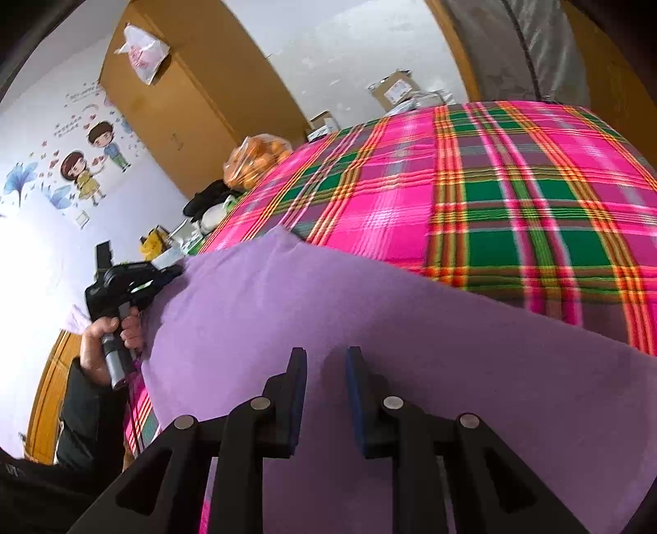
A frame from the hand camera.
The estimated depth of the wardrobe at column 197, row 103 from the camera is 82 cm.
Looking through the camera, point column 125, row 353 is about 24 cm away.
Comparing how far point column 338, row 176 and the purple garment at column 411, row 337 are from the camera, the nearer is the purple garment at column 411, row 337.
